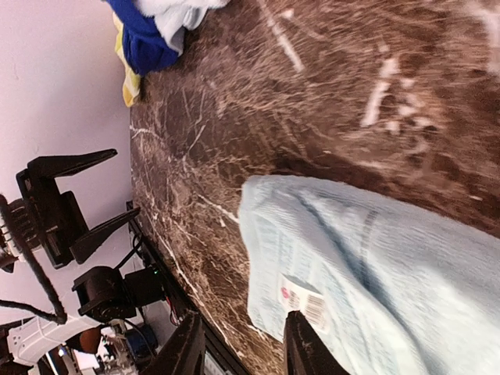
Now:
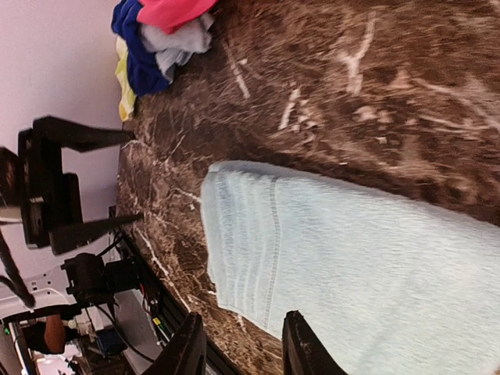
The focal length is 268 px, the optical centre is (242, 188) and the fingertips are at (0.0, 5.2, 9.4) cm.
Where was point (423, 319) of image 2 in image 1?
out of view
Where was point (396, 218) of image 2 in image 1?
out of view
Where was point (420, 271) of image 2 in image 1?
out of view
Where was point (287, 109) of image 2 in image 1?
[377, 93]
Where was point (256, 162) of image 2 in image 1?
[325, 180]
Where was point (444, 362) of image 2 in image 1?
out of view
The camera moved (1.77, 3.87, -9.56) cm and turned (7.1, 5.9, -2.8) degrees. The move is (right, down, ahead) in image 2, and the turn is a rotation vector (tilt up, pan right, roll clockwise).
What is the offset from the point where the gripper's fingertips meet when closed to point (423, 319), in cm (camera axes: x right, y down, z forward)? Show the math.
In image 1: out of view, so can't triangulate
Depth ≈ 12.9 cm
Right of the camera ≈ 11.4 cm
Down from the camera ≈ 8.4 cm
Offset = (right, down, depth) − fingertips = (11.4, 8.4, 12.9) − (0.0, 5.2, 9.4) = (11.4, 3.2, 3.5) cm
Between the fingers? no
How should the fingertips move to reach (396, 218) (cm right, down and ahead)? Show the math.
In image 1: out of view, so can't triangulate
Depth ≈ 14.3 cm
Right of the camera ≈ 9.3 cm
Down from the camera ≈ 1.8 cm
Offset = (right, down, depth) − fingertips = (9.3, 1.8, 14.3) − (0.0, 5.2, 9.4) = (9.3, -3.4, 4.9) cm
Between the fingers? no
